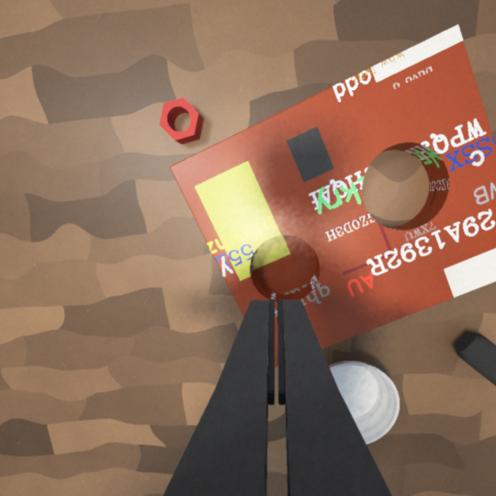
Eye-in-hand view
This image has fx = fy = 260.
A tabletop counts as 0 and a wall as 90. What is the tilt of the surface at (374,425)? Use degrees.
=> 61
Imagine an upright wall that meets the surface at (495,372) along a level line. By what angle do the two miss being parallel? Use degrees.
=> 88
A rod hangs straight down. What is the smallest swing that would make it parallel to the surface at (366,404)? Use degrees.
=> 89
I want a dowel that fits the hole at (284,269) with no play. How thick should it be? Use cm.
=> 4
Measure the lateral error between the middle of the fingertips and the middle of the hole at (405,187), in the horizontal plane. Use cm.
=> 8
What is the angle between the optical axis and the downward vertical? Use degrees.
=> 12
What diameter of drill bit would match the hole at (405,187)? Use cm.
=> 4
